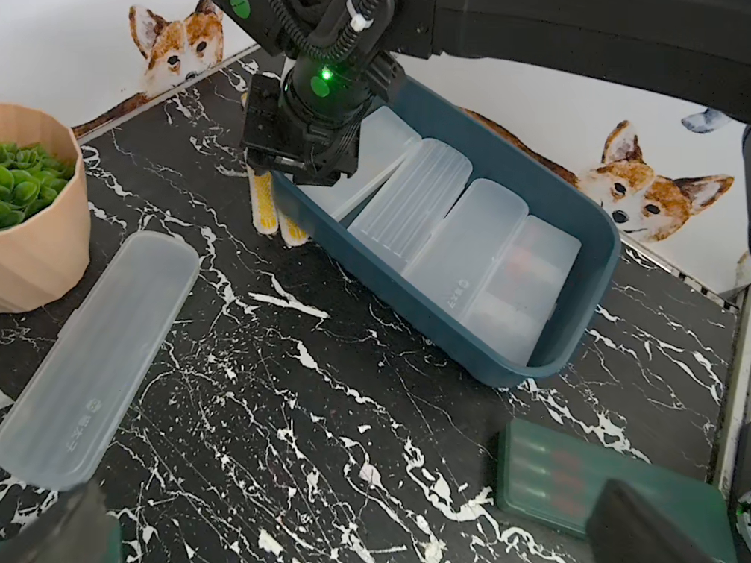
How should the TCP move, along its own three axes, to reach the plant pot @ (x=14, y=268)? left: 0.256 m, down: 0.109 m, forward: 0.261 m
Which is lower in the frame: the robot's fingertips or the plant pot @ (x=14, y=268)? the robot's fingertips
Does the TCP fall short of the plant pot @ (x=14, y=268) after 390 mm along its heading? no
